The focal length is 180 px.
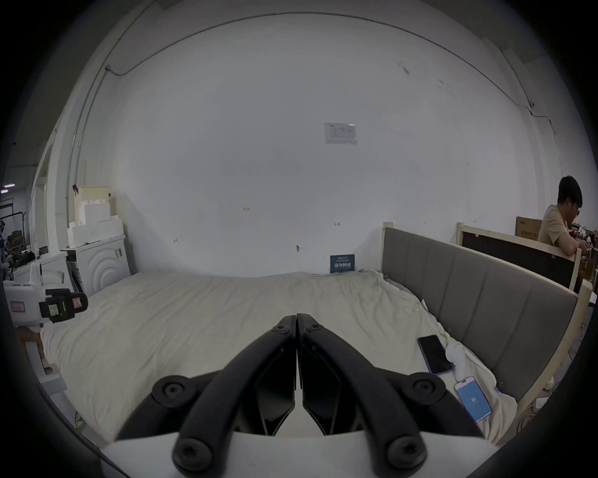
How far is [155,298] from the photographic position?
2.503 ft

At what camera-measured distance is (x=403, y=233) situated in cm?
85.0

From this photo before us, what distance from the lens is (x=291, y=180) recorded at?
113.9cm

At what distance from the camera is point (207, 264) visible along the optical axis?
4.054 ft

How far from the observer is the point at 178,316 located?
2.096ft

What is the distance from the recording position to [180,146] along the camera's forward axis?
3.521ft

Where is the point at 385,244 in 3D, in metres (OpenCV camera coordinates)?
(0.562, 0.032, 1.070)

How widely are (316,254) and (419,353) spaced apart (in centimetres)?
90.2

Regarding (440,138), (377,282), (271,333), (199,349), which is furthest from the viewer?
(440,138)

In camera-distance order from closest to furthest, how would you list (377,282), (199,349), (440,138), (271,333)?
(271,333) < (199,349) < (377,282) < (440,138)

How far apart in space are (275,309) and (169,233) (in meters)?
1.116

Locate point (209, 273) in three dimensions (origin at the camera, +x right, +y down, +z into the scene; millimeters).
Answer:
(-694, 260, 1246)

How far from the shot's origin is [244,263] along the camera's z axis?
1231 mm

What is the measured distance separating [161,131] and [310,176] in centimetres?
137.6

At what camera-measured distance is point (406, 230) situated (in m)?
1.188

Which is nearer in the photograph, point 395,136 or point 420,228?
point 395,136

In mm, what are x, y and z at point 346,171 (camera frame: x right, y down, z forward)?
(324, -462, 1125)

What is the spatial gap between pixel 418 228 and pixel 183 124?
2.072 metres

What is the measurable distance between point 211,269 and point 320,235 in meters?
0.856

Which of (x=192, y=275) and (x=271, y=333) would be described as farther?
(x=192, y=275)

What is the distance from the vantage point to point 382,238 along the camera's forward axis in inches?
45.22

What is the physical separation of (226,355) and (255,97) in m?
1.540
